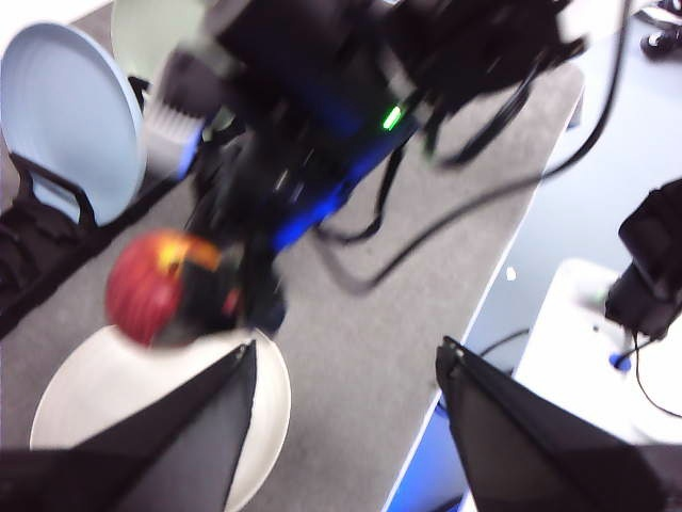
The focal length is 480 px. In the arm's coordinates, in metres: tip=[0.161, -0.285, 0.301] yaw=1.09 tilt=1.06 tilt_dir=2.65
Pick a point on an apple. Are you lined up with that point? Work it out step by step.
Apple: pixel (150, 289)
Going straight down, the gripper lands: below the picture
Error right in the picture ≈ -0.093 m
Error up in the picture ≈ 0.074 m
Picture right, in the arm's axes = (cos(yaw), sin(yaw)) = (cos(1.09), sin(1.09)) = (0.462, 0.887)
Picture up, in the arm's axes = (-sin(yaw), cos(yaw)) = (-0.887, 0.462)
Move = error right * picture right + error up * picture up = -0.093 * (0.462, 0.887) + 0.074 * (-0.887, 0.462) = (-0.109, -0.048) m
Goal = tip + move = (0.161, -0.285) + (-0.109, -0.048) = (0.052, -0.333) m
Length of the move = sqrt((-0.109)^2 + (-0.048)^2) = 0.119 m
Lined up (within 0.02 m)? 0.119 >= 0.02, so no
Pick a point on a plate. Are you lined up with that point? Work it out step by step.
Plate: pixel (117, 389)
Going straight down, the gripper lands: below the picture
Error right in the picture ≈ -0.194 m
Error up in the picture ≈ 0.120 m
Picture right, in the arm's axes = (cos(yaw), sin(yaw)) = (cos(1.09), sin(1.09)) = (0.462, 0.887)
Picture up, in the arm's axes = (-sin(yaw), cos(yaw)) = (-0.887, 0.462)
Move = error right * picture right + error up * picture up = -0.194 * (0.462, 0.887) + 0.120 * (-0.887, 0.462) = (-0.196, -0.117) m
Goal = tip + move = (0.161, -0.285) + (-0.196, -0.117) = (-0.035, -0.402) m
Length of the move = sqrt((-0.196)^2 + (-0.117)^2) = 0.228 m
Lined up (within 0.02 m)? 0.228 >= 0.02, so no
